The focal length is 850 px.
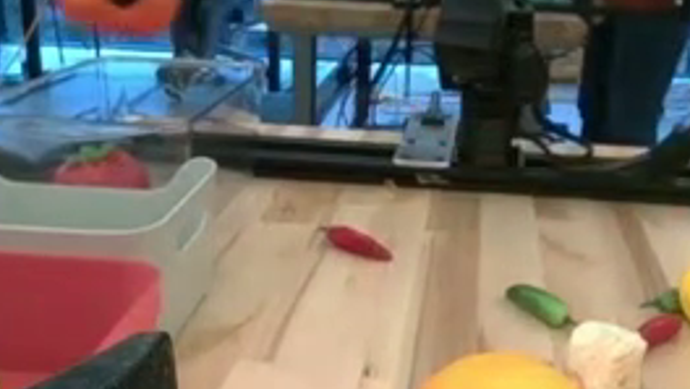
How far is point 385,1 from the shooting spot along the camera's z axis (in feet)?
6.817

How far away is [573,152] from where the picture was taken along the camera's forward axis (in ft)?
2.648

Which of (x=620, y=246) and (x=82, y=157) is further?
(x=620, y=246)

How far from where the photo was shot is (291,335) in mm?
494

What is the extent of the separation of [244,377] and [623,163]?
0.439 m

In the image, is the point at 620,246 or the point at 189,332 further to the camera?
the point at 620,246

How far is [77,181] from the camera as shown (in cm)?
56.3

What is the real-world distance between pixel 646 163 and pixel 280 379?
43.2 centimetres

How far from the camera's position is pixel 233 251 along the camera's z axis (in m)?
0.613

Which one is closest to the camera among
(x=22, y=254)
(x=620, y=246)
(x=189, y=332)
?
(x=22, y=254)

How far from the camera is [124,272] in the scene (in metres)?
0.421

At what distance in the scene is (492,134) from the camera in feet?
2.446

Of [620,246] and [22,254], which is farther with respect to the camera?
[620,246]

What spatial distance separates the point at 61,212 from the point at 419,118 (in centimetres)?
43.1

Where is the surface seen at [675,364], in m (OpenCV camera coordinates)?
(0.188, 0.096, 0.467)

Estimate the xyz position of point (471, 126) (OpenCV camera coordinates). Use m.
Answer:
(0.113, -0.060, 0.751)

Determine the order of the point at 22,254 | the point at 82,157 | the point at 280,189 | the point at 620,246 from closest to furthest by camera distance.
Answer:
the point at 22,254 → the point at 82,157 → the point at 620,246 → the point at 280,189

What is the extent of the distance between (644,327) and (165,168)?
31.6 cm

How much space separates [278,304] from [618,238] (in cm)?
28.0

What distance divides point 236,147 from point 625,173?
350 mm

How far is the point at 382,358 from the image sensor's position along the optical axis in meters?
0.468

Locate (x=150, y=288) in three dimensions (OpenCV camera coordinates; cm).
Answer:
(-9.0, 4.4, 39.8)

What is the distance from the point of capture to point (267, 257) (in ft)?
1.980
